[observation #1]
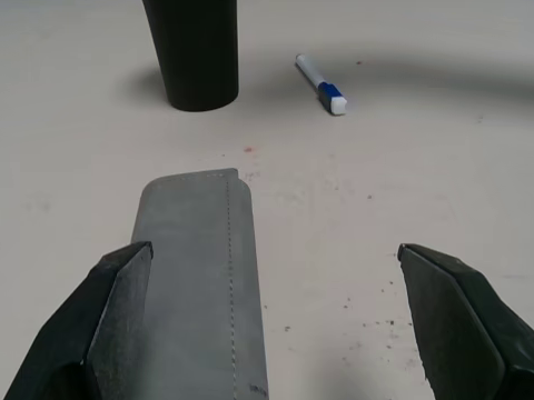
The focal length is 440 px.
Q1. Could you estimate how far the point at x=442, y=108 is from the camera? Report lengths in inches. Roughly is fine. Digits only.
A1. 13

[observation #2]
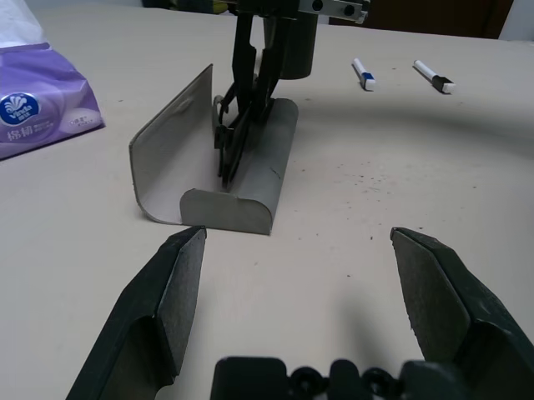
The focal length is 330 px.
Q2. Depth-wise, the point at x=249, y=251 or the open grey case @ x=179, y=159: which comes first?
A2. point at x=249, y=251

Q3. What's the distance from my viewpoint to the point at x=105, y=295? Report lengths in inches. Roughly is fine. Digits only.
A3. 6

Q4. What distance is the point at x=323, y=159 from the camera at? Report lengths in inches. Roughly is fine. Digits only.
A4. 10

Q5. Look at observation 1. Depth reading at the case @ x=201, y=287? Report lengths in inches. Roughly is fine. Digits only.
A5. 7

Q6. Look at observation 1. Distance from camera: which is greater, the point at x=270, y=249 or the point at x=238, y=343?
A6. point at x=270, y=249

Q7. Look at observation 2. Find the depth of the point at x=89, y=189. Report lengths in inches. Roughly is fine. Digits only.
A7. 9

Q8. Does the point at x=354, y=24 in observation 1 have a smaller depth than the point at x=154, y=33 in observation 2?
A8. Yes

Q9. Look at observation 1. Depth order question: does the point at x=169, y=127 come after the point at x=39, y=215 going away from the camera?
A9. Yes

